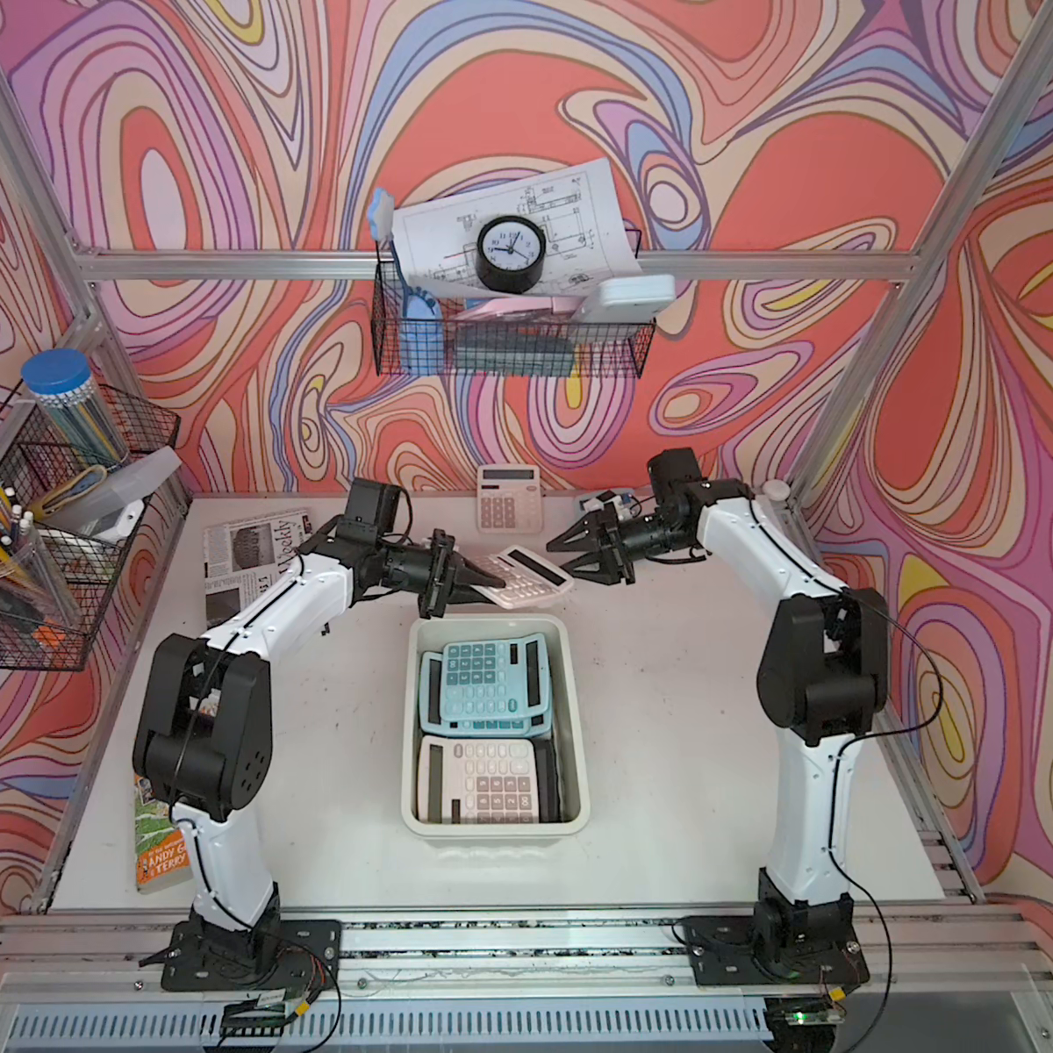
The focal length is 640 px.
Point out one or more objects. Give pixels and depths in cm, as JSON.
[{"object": "pink calculator behind box", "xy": [460, 778], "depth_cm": 79.8}, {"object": "black calculator", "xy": [547, 762], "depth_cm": 81.3}, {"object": "black round clock", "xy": [512, 247], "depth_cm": 79.9}, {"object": "white paper drawing sheet", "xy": [578, 213], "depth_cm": 84.4}, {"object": "white stapler in basket", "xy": [111, 514], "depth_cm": 73.7}, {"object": "white plastic storage box", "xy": [494, 752], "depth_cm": 82.0}]
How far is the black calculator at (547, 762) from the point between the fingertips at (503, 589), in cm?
22.5
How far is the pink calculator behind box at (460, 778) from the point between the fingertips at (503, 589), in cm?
24.1
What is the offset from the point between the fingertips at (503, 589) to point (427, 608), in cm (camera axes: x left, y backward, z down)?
9.3, 3.9, 2.1
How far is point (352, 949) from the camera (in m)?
0.76
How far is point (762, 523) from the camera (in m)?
0.68
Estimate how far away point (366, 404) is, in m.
1.12
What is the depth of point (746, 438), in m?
1.18
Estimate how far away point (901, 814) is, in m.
0.86
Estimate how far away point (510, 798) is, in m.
0.78
